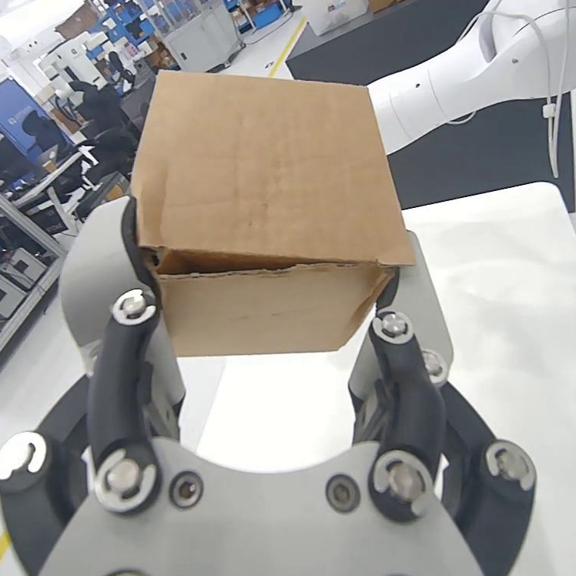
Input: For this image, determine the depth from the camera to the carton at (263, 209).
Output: About 10.7 centimeters.
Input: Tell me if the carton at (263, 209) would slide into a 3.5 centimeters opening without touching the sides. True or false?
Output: False
